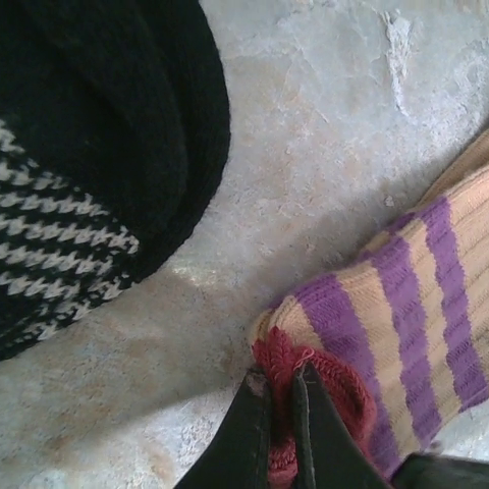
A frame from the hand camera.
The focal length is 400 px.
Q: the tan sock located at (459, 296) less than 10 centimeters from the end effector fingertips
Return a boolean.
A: True
